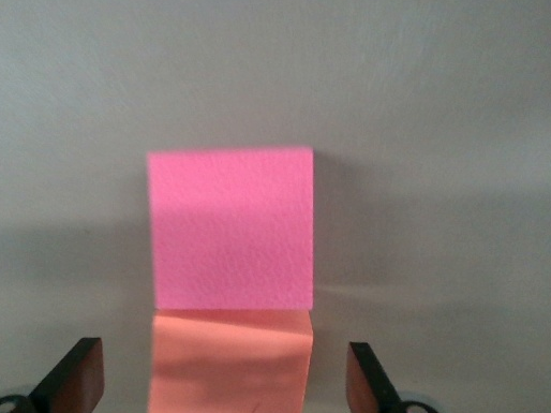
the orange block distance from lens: 155 mm
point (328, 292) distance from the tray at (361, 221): tray not visible
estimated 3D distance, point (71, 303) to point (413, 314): 178 mm
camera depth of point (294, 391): 155 mm
